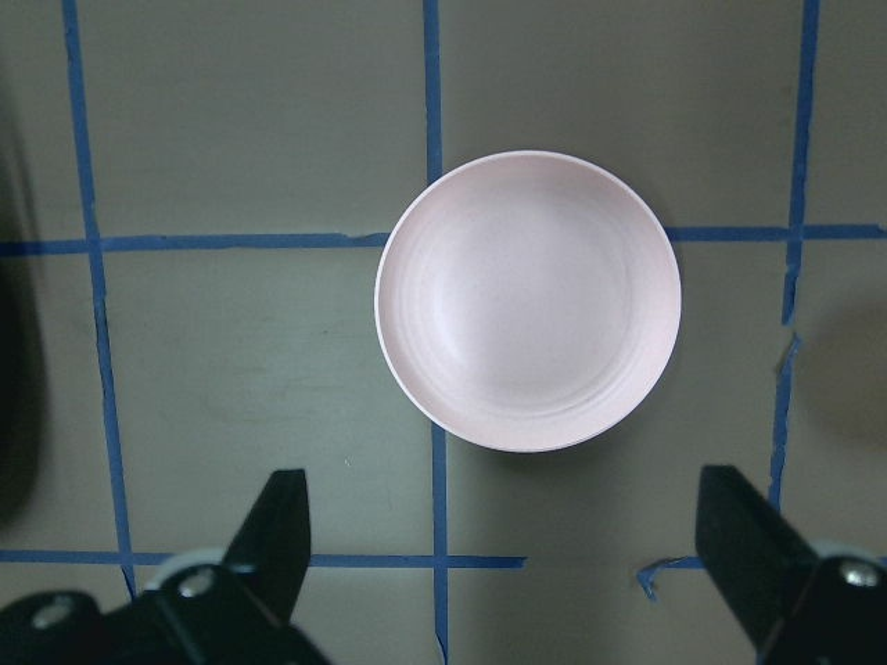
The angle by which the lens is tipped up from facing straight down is 10 deg.
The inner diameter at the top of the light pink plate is 18.7 cm.
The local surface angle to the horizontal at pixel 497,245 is 2 deg.
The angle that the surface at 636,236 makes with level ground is 42 deg.
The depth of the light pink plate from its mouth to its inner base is 2.3 cm.
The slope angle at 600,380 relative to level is 21 deg.
